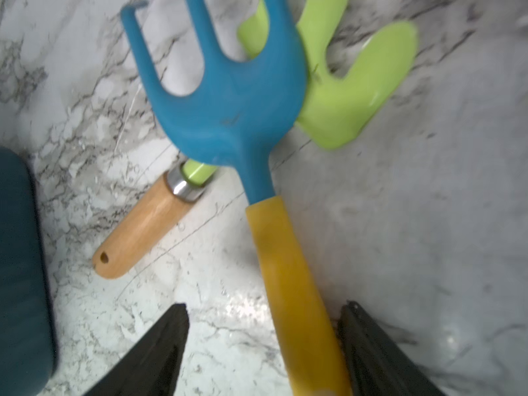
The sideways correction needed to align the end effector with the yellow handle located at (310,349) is 16 mm right.
